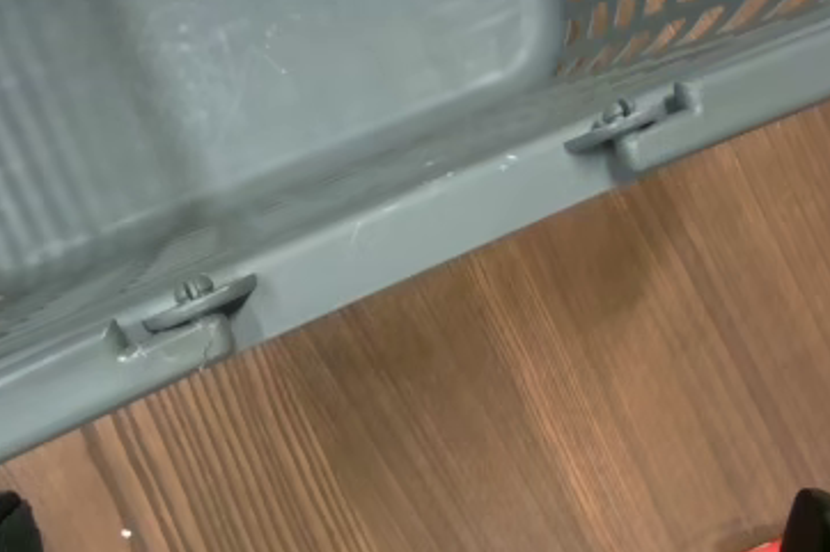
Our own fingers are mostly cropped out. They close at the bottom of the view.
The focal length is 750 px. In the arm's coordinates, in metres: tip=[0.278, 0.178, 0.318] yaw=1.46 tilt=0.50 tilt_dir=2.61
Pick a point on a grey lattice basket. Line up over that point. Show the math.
Grey lattice basket: at (363, 248)
Spot straight below the gripper: (281, 326)
Offset right in the picture ≈ 0.005 m
Offset up in the picture ≈ 0.038 m
Picture right, in the arm's axes = (cos(yaw), sin(yaw)) = (cos(1.46), sin(1.46)) = (0.111, 0.994)
Picture up, in the arm's axes = (-sin(yaw), cos(yaw)) = (-0.994, 0.111)
Move = offset right * picture right + offset up * picture up = 0.005 * (0.111, 0.994) + 0.038 * (-0.994, 0.111) = (-0.037, 0.009) m
Goal = tip + move = (0.278, 0.178) + (-0.037, 0.009) = (0.241, 0.187) m
Distance to move = sqrt((-0.037)^2 + 0.009^2) = 0.038 m
Lined up already (within 0.02 m)? 0.038 >= 0.02, so no
